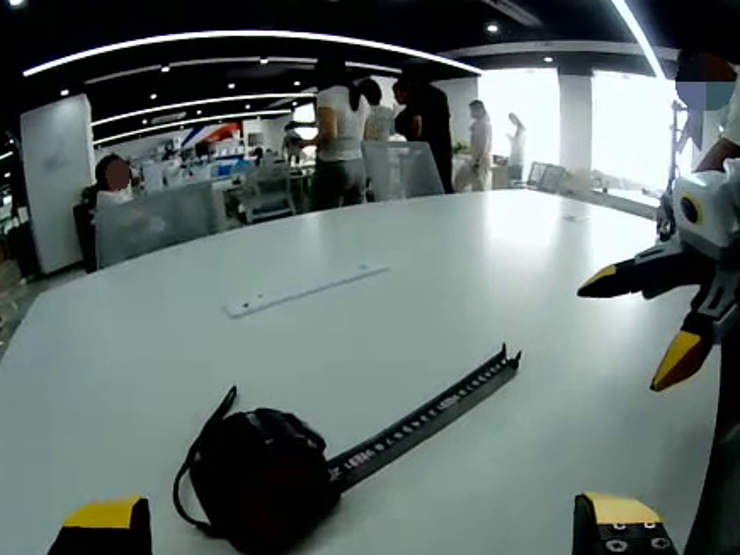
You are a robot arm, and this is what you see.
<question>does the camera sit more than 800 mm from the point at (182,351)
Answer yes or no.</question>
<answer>No.</answer>
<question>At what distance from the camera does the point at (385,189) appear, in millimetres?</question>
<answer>1508 mm.</answer>
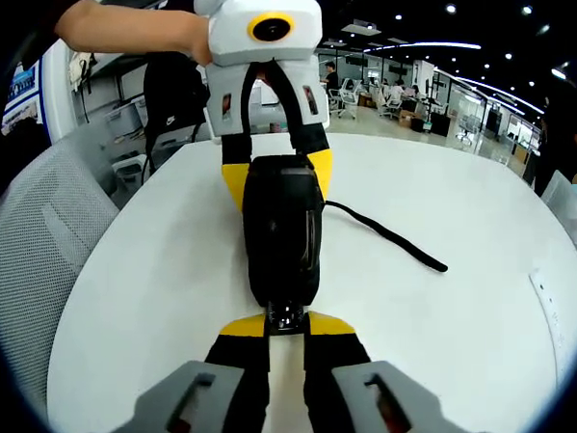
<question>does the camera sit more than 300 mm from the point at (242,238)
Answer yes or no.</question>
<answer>No.</answer>
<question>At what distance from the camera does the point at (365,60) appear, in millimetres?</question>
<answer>3925 mm.</answer>
